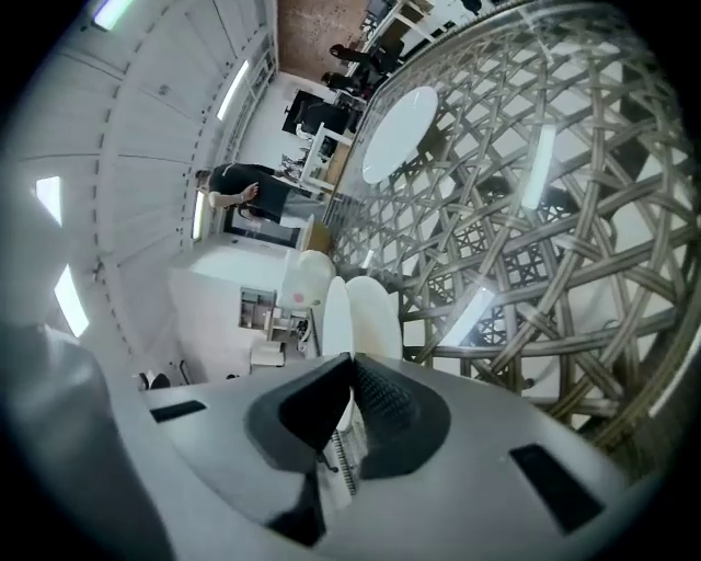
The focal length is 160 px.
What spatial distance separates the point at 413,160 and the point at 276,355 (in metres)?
4.284

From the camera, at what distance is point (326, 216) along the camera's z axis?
1.567 feet

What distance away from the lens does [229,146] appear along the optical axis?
303.2 centimetres

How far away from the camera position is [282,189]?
1.186 metres

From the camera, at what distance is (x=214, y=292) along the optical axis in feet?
8.586

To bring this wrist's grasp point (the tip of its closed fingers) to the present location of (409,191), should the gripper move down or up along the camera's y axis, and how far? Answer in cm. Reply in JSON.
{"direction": "up", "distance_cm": 15.1}

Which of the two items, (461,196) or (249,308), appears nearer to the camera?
(461,196)

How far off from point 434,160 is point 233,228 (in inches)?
236.90

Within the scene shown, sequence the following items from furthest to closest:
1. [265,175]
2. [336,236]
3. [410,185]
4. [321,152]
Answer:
[321,152]
[265,175]
[336,236]
[410,185]

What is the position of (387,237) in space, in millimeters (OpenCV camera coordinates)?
(44, -47, 202)

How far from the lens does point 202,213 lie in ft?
9.645

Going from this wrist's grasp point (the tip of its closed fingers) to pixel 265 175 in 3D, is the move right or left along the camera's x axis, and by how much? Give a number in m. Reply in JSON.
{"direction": "left", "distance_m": 0.701}

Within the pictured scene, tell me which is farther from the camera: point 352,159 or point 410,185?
point 352,159

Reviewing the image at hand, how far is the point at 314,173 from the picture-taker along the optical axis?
3.180 m

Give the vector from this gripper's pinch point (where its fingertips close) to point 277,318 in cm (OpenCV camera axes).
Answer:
(-138.6, 76.5, 277.7)

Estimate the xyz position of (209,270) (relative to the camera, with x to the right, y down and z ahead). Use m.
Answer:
(-2.758, -0.086, 2.625)

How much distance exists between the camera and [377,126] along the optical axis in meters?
0.298

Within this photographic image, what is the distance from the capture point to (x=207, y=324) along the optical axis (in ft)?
9.282

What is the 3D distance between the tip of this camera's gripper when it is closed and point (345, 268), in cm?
19.8

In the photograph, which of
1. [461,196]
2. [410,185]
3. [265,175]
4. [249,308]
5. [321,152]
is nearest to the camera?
[461,196]

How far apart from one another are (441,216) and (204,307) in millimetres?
4046

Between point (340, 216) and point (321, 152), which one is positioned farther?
point (321, 152)

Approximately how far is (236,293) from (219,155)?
3.207 metres

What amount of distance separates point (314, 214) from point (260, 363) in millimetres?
3523

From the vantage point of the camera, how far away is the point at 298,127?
2.603 meters

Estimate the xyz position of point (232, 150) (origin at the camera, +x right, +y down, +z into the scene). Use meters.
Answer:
(-3.111, -3.230, 3.141)

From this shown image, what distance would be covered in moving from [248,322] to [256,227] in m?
3.235
